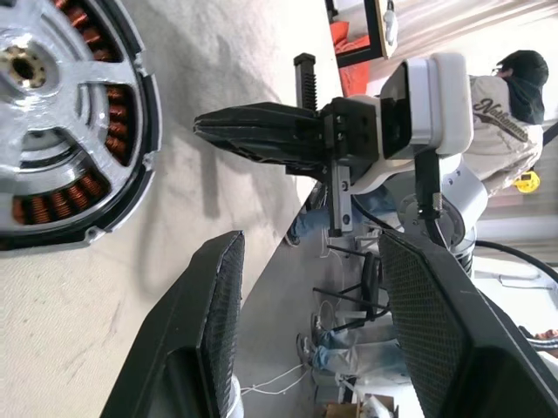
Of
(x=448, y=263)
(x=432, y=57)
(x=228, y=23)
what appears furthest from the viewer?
(x=228, y=23)

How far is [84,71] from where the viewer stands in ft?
0.369

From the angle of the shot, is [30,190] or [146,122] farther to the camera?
[146,122]

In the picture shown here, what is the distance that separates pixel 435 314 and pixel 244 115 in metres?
0.148

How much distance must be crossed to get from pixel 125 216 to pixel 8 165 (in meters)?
0.042

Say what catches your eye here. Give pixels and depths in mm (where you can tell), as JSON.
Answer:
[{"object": "person", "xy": [513, 86]}, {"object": "housing", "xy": [131, 173], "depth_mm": 134}]

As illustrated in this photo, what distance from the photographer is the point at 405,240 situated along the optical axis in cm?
8.7

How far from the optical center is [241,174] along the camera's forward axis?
265 millimetres

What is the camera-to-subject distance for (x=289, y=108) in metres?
0.194

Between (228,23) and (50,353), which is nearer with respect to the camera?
(50,353)

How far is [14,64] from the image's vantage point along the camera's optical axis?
0.300 feet

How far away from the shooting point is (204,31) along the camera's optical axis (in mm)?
230

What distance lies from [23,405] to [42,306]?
3.2cm

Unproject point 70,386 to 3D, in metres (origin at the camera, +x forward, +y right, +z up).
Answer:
(0.130, -0.081, -0.067)

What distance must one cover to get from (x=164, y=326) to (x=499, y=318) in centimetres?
6.2

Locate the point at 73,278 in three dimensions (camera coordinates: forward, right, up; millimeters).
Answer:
(134, -81, -26)

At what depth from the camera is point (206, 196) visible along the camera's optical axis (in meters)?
0.218

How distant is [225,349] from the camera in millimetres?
76
